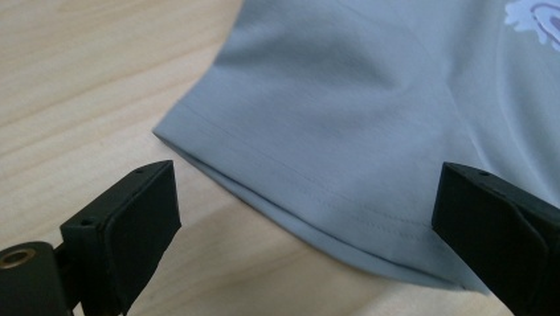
[request] When you look at this photo, can you tell me which of the two, the hem at pixel x=310, y=225 or the spot at pixel x=166, y=49, is positioned farther away from the camera that took it? Return JSON.
[reply] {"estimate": "spot at pixel x=166, y=49"}
[request] I want to know how far the spot at pixel x=471, y=161 is from the camera. I need it in millimeters. Return JSON.
[reply] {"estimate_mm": 132}
[request] How far is it from the spot at pixel x=536, y=156 over to the hem at pixel x=310, y=225, in millimeters? Return JSON.
[reply] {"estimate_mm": 111}
[request] How much distance lies between the spot at pixel x=309, y=136 and the spot at pixel x=166, y=49, point to point, in millimeters? Return JSON.
[reply] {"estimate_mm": 83}
